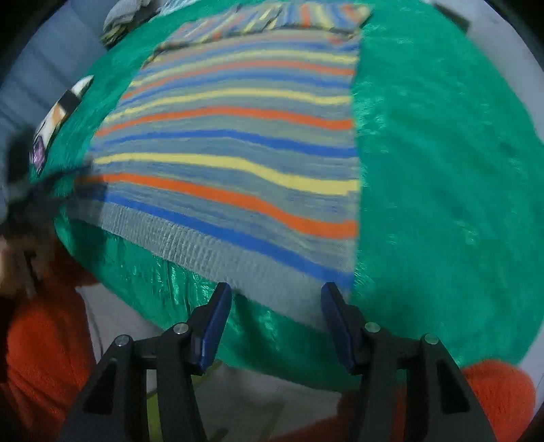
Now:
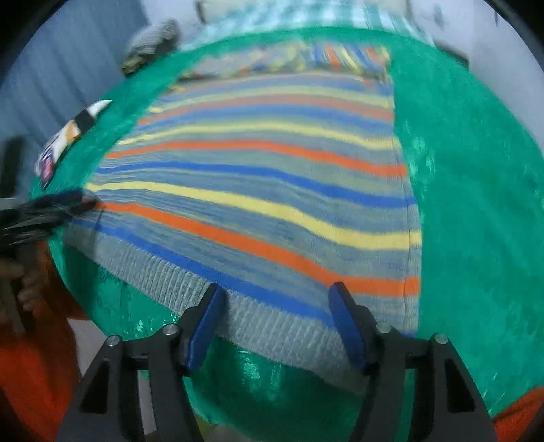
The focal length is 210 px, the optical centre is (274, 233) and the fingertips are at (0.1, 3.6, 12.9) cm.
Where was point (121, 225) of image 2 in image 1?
[116, 192]
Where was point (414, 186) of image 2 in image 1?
[358, 139]
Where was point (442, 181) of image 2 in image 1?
[392, 135]
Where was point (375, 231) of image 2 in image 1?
[317, 177]
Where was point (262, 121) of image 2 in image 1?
[229, 87]
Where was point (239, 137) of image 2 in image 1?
[206, 104]
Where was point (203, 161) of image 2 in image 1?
[176, 128]
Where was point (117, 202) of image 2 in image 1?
[110, 174]
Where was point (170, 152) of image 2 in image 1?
[149, 124]
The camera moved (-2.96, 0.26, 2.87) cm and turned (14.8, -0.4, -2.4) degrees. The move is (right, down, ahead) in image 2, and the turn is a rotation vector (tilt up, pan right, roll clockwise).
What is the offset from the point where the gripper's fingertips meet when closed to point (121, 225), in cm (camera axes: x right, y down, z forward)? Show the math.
Same point in image 1: (116, 192)
Lens distortion: too large to triangulate
Depth by eye ≈ 14.7 cm
Right of the camera ≈ -13.3 cm
Down from the camera ≈ -0.7 cm
From the fingertips = (right, down, depth) - fingertips = (-13.3, -0.7, 14.7) - (0.1, 3.6, 12.9) = (-13.4, -4.3, 1.8) cm
Between the fingers? no
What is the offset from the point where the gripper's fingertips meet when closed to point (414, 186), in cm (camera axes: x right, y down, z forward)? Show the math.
Same point in image 1: (358, 139)
Lens distortion: too large to triangulate
Depth by eye ≈ 12.0 cm
Right of the camera ≈ 9.8 cm
Down from the camera ≈ -3.2 cm
From the fingertips = (right, down, depth) - fingertips = (9.8, -3.2, 12.0) - (0.1, 3.6, 12.9) = (9.7, -6.8, -0.9) cm
Between the fingers? no
